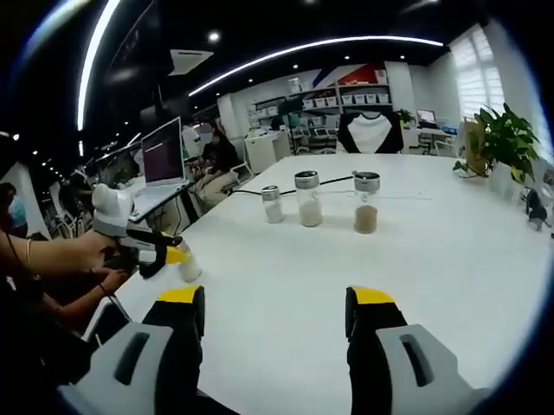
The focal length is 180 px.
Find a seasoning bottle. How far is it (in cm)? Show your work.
Position in the image: (270, 194)
Edge pixels: (269, 186), (275, 222)
Size in pixels = √((275 − 269)² + (222 − 186)²) = 36 px
Actual size ≈ 9.6 cm
Distance from the camera = focal length × actual size / size in pixels = 180 × 9.6 / 36 = 48.0 cm
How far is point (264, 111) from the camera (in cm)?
504.6
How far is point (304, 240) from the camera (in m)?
0.389
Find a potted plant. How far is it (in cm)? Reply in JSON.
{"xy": [404, 116], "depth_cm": 211.9}
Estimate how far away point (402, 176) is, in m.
0.581
